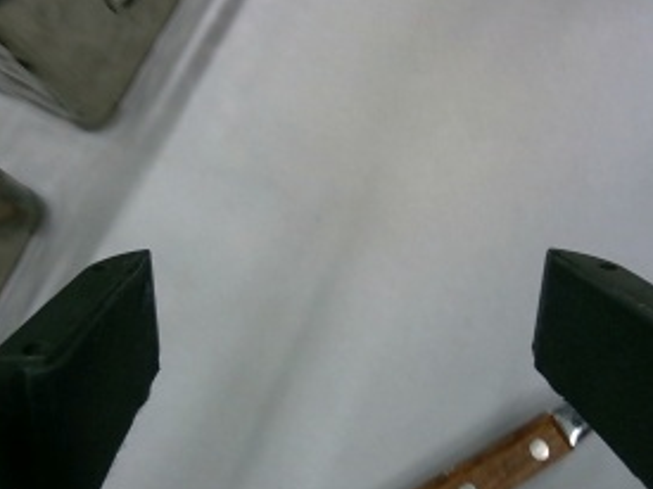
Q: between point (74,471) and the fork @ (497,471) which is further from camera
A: fork @ (497,471)
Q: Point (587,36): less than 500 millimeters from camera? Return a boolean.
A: true
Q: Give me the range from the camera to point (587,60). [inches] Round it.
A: 8
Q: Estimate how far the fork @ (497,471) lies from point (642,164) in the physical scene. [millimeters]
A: 127
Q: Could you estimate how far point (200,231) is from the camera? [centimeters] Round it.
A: 19
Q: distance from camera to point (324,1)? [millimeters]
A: 214
